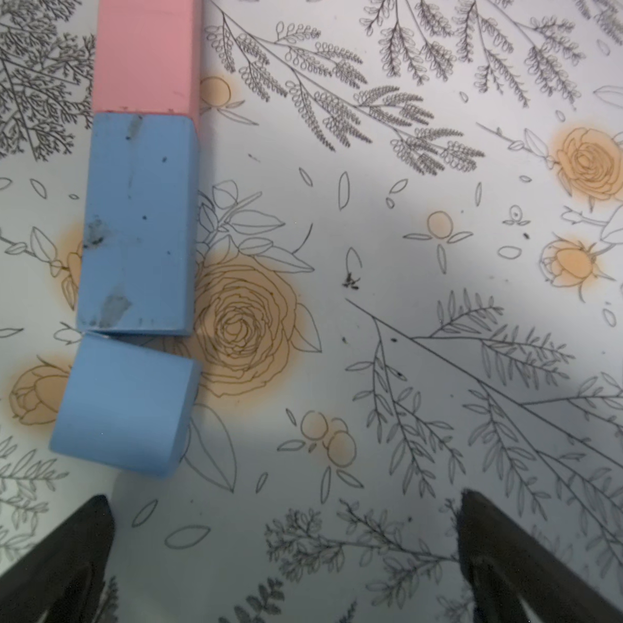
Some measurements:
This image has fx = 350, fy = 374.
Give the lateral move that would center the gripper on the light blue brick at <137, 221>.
4.3 centimeters left
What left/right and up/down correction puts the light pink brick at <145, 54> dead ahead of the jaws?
4.5 centimeters left, then 10.7 centimeters up
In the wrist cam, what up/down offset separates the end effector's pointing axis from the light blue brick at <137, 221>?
6.5 centimeters up
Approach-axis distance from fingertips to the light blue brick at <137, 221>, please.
4.0 centimeters
